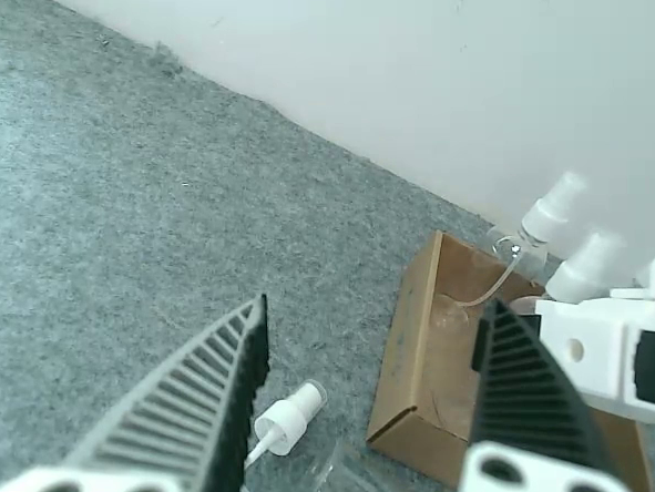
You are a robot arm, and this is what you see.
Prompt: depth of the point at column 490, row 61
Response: 43.1 cm.

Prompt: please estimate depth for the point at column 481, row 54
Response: 42.8 cm.

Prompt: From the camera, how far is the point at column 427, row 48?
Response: 43.4 cm.

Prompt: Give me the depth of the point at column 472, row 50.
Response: 42.8 cm.

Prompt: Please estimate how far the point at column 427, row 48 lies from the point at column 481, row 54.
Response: 4.5 cm.

